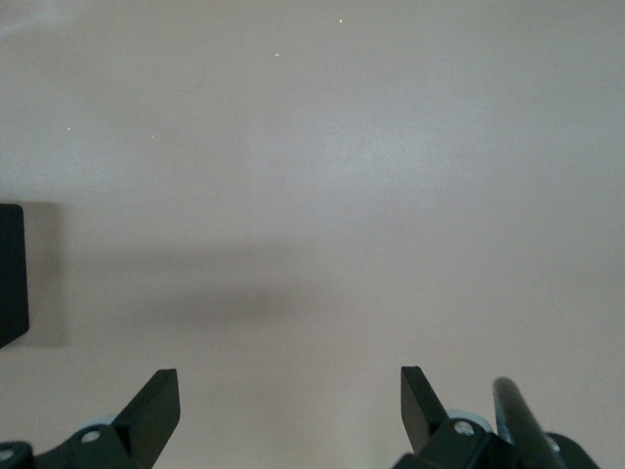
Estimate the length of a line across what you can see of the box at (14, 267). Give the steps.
Physical size ≈ 22.2 cm
Edge pixels: (14, 204), (14, 340)
Size in the image = 340 - 204 = 136 px
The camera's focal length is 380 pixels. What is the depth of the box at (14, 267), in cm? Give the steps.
Distance = focal length · physical size / size in the image = 380 · 22.2 / 136 = 62.0 cm
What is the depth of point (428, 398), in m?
0.122
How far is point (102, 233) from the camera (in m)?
0.631
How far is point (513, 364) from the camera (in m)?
0.657
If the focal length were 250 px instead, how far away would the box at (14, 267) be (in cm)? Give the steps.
Distance = focal length · physical size / size in the image = 250 · 22.2 / 136 = 40.8 cm
